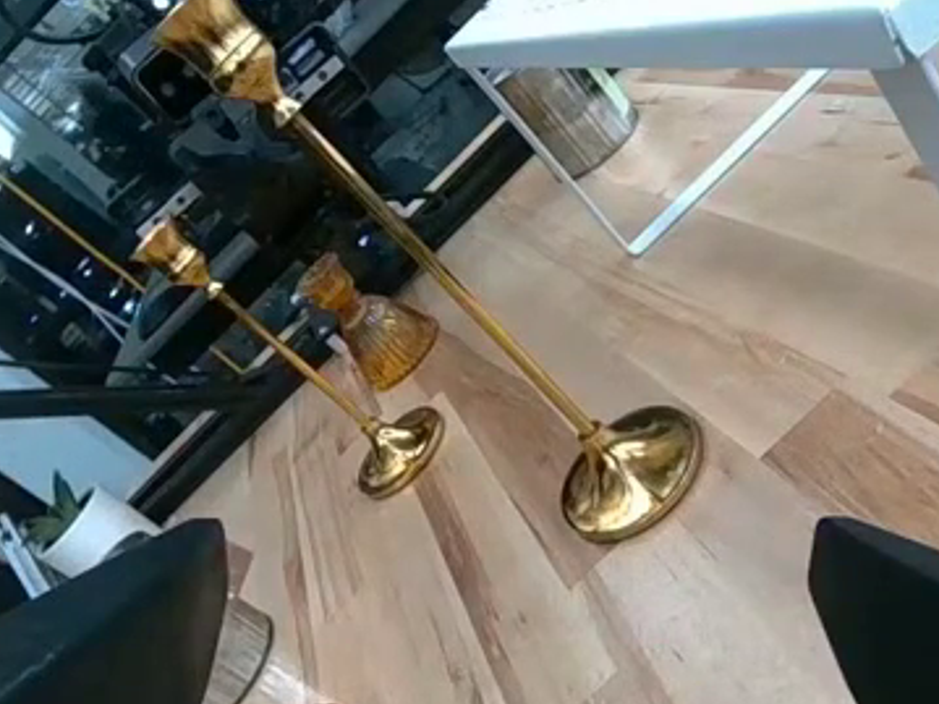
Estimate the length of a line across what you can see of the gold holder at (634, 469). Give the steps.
Actual size ≈ 24.5 cm
Edges: (171, 11), (669, 508)
Apparent size = sqrt((669 - 171)^2 + (508 - 11)^2) = 704 px
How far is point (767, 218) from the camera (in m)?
0.422
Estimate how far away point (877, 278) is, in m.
0.339
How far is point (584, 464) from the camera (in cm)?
37.6
